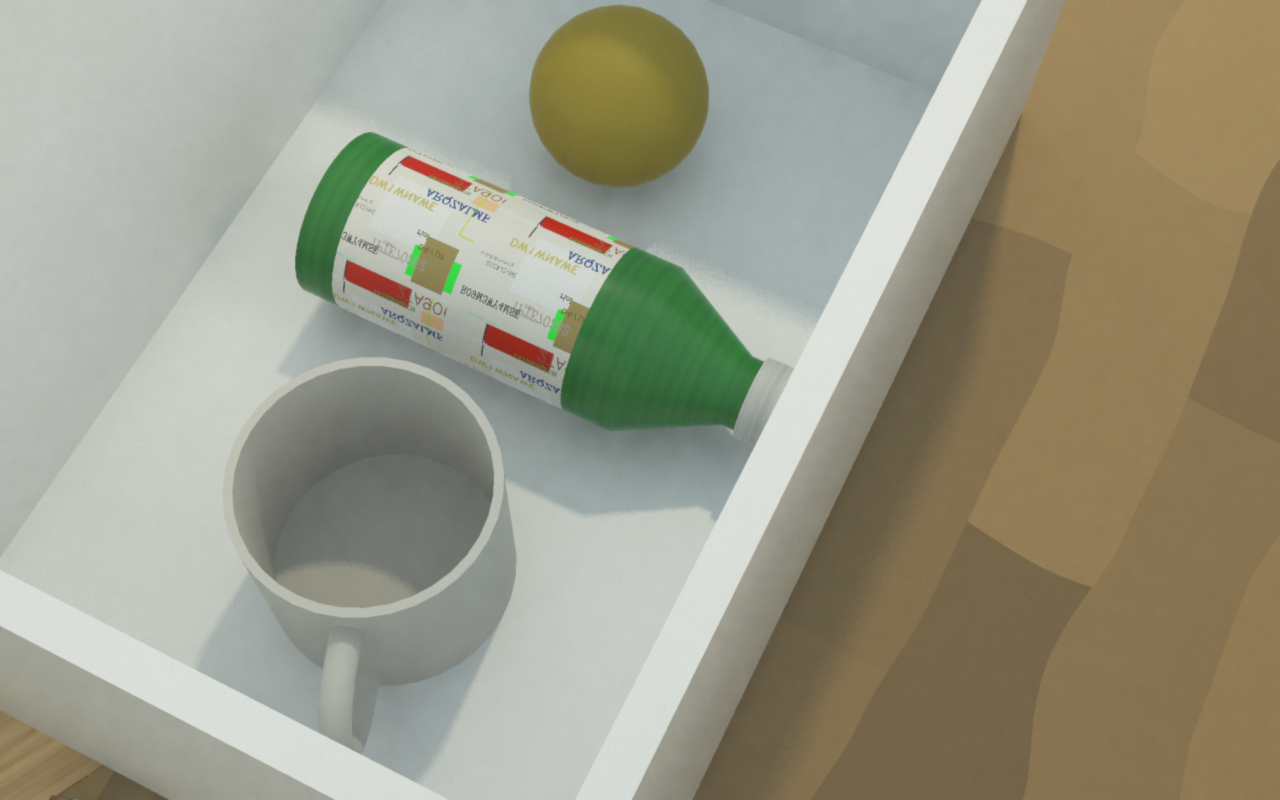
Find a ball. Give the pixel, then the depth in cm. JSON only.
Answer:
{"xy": [619, 96], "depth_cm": 60.1}

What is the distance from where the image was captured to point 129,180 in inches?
22.17

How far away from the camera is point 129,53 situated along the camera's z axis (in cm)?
53.1

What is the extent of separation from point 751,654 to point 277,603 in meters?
0.14

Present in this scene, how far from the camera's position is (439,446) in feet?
1.93

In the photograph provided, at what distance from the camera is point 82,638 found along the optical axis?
13.98 inches

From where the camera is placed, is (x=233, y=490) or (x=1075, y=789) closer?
(x=233, y=490)

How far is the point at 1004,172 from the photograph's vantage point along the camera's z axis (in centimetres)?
66.6

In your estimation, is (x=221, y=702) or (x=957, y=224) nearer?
(x=221, y=702)

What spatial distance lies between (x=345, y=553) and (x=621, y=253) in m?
0.14

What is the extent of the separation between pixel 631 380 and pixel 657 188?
0.12 meters

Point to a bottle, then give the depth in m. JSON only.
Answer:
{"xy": [527, 295], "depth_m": 0.569}

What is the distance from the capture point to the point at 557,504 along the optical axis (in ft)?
1.97

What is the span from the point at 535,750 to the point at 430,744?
0.04m

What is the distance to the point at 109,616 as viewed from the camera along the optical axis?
22.91 inches

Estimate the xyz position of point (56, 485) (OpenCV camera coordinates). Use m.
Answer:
(-0.206, 0.030, 0.601)

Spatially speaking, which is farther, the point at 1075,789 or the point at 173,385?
the point at 173,385

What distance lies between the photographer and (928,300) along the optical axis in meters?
0.62

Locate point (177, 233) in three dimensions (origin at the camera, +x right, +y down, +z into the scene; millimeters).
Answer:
(-165, -59, 610)
